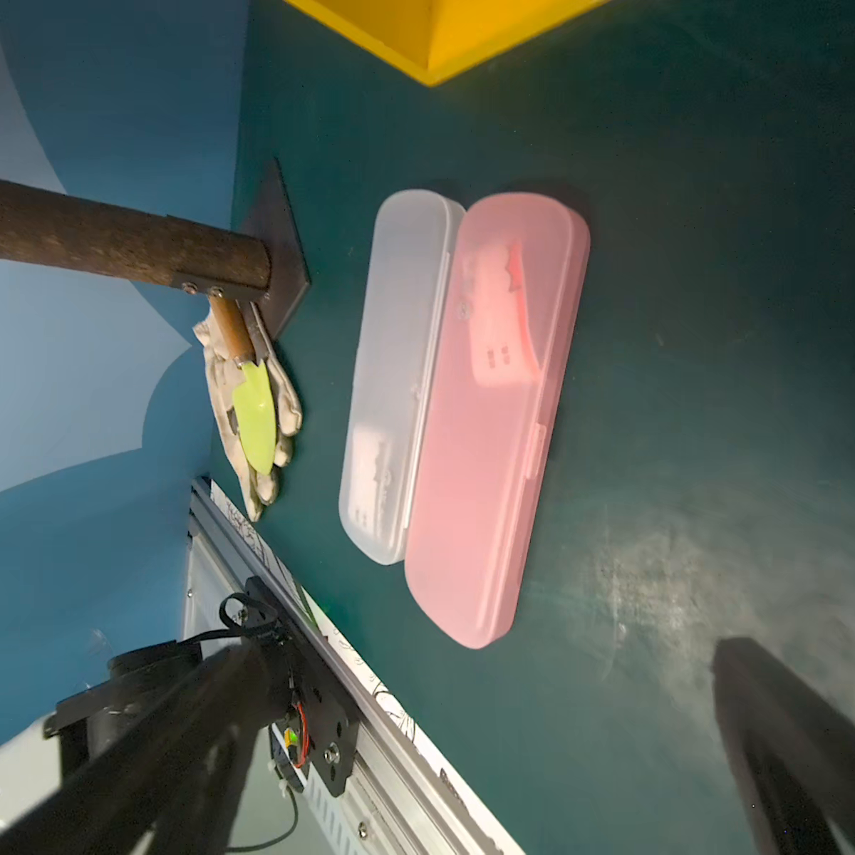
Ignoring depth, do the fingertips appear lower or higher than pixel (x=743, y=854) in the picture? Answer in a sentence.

In the picture, the fingertips appear higher than pixel (x=743, y=854).

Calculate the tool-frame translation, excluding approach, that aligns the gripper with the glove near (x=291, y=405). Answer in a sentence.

It's 6.6 inches to the left and 4.0 inches down.

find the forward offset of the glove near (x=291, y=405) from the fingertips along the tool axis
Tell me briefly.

Around 12.3 inches to go.

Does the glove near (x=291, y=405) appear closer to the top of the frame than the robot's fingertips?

Yes.

